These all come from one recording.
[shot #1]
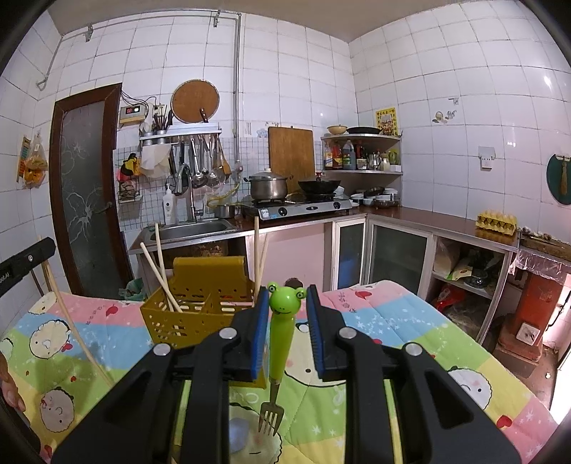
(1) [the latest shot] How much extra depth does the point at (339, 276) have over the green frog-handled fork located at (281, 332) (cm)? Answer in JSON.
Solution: {"result_cm": 144.2}
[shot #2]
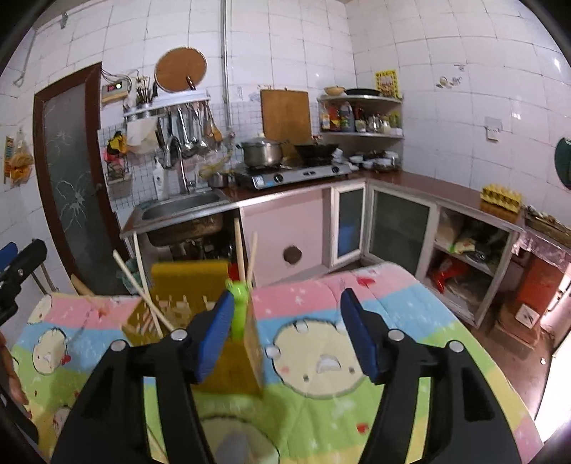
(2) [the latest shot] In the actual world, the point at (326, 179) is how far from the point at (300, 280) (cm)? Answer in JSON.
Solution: {"result_cm": 70.8}
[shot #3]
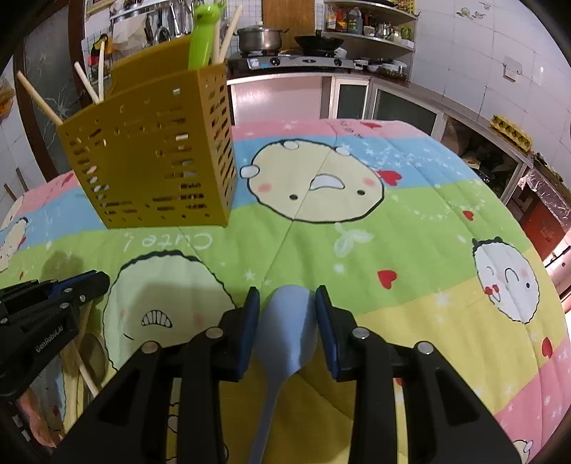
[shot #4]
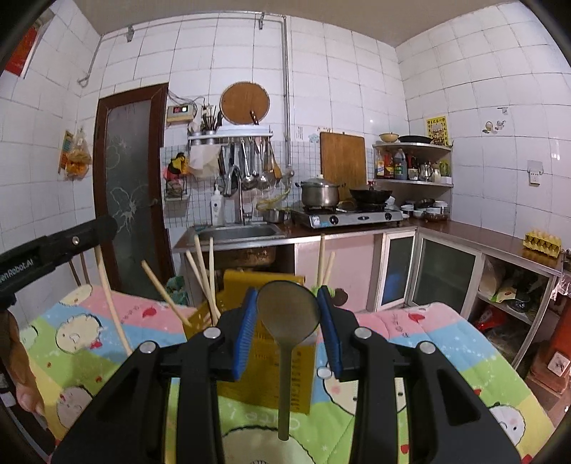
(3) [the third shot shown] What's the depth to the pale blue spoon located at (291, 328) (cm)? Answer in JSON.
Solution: {"result_cm": 10.3}
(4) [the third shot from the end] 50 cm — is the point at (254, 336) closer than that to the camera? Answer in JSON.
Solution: {"result": true}
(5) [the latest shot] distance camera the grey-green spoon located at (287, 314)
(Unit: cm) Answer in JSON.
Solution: {"result_cm": 11.0}
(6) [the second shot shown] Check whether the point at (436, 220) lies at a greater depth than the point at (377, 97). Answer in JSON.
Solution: {"result": false}
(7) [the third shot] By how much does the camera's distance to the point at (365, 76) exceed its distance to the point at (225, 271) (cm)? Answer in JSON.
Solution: {"result_cm": 92.0}
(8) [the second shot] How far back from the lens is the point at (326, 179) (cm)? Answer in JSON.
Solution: {"result_cm": 135.9}
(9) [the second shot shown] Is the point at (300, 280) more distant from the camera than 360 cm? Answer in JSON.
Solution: {"result": false}
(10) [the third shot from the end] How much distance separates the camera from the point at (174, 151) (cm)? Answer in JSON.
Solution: {"result_cm": 118.6}
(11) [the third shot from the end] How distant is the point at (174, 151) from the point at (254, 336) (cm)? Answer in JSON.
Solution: {"result_cm": 132.0}
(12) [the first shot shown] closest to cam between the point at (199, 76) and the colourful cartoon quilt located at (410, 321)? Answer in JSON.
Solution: {"result": "colourful cartoon quilt located at (410, 321)"}
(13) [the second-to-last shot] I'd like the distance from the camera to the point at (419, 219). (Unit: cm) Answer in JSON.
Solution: {"result_cm": 17.4}
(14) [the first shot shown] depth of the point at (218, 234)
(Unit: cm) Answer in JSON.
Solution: {"result_cm": 108.2}
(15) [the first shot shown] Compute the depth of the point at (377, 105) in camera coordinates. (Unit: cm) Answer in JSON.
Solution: {"result_cm": 181.3}
